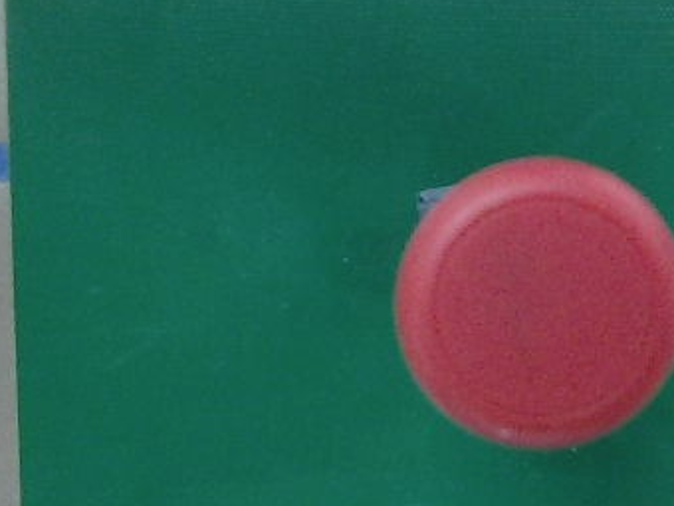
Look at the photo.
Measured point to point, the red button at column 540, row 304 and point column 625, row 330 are 1.5 cm apart.
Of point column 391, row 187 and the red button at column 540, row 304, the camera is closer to the red button at column 540, row 304.
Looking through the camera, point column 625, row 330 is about 14.7 cm away.
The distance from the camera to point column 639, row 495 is 19.1 cm.
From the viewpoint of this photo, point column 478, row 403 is 14.9 cm away.
